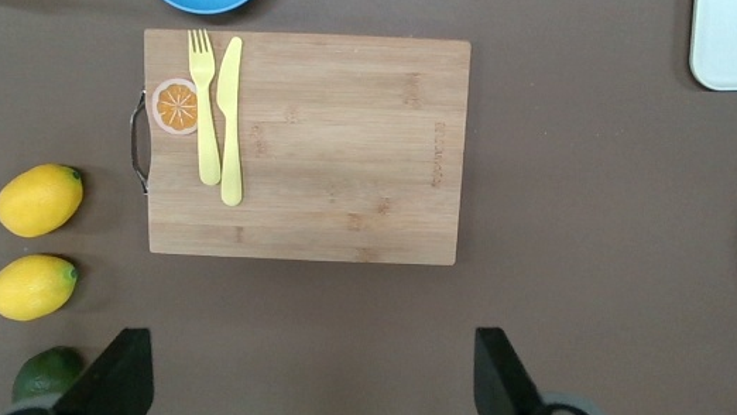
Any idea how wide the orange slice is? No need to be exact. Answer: 45 millimeters
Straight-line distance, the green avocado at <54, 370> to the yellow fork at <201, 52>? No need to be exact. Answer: 369 millimeters
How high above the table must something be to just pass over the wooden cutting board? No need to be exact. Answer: 15 millimeters
